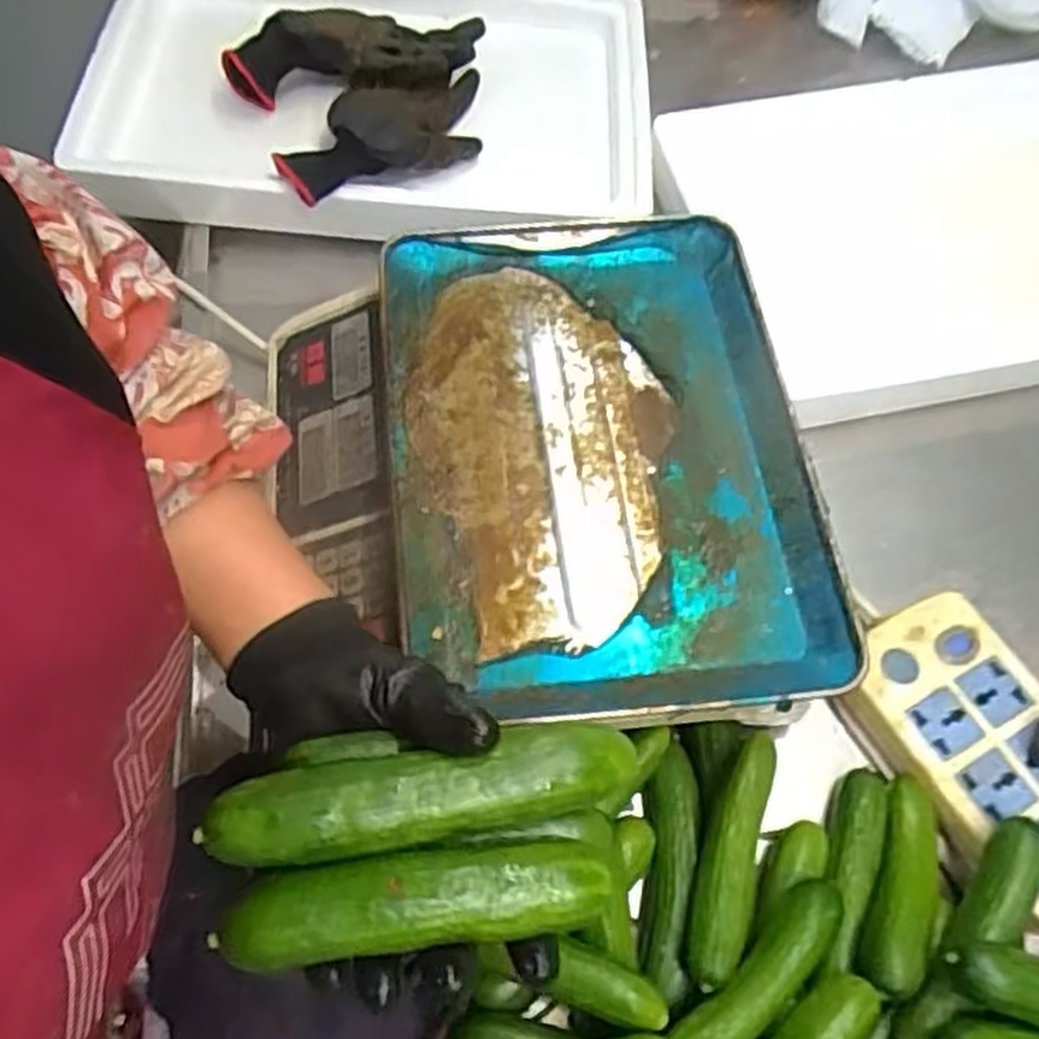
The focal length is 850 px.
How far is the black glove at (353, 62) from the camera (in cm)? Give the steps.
Opposite edges: (222, 69), (485, 28)
Real size ≈ 22.3 cm
Size in pixels = √((485 - 222)² + (69 - 28)²) = 266 px
Depth = focal length × real size / size in pixels = 850 × 22.3 / 266 = 71.3 cm
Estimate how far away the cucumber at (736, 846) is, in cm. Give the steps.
Opposite edges: (750, 733), (711, 991)
Real size ≈ 14.1 cm
Size in pixels = √((750 - 711)² + (991 - 733)²) = 261 px
Depth = focal length × real size / size in pixels = 850 × 14.1 / 261 = 45.9 cm
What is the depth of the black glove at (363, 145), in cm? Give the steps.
Opposite edges: (271, 157), (473, 100)
Real size ≈ 16.6 cm
Size in pixels = √((473 - 271)² + (157 - 100)²) = 210 px
Depth = focal length × real size / size in pixels = 850 × 16.6 / 210 = 67.2 cm
